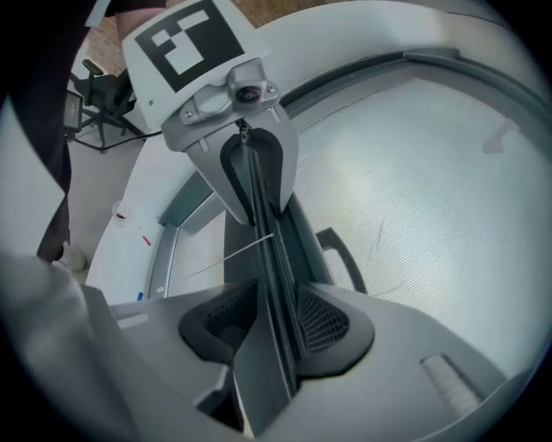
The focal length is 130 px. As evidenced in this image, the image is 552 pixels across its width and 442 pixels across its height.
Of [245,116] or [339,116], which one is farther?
[339,116]

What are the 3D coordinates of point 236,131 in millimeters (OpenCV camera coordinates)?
(-34, -70, 94)

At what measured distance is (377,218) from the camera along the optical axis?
0.494 ft

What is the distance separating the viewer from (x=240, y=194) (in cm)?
12.0

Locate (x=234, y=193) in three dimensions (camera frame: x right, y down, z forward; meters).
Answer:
(-0.040, -0.021, 0.114)

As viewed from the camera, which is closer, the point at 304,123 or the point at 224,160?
the point at 224,160

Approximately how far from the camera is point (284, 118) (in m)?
0.098

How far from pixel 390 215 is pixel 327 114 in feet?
1.257

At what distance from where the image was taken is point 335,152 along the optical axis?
248 millimetres

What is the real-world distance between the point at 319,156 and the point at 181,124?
26.4 cm

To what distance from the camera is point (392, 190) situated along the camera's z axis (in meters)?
0.153

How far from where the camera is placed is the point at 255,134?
10.6 cm

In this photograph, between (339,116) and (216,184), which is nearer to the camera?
(216,184)

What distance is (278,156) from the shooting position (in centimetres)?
11.7

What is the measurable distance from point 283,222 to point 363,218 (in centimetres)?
11.7

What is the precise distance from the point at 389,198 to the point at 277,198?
161 millimetres

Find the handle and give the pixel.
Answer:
(343, 254)

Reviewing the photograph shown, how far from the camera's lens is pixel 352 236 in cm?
15.9
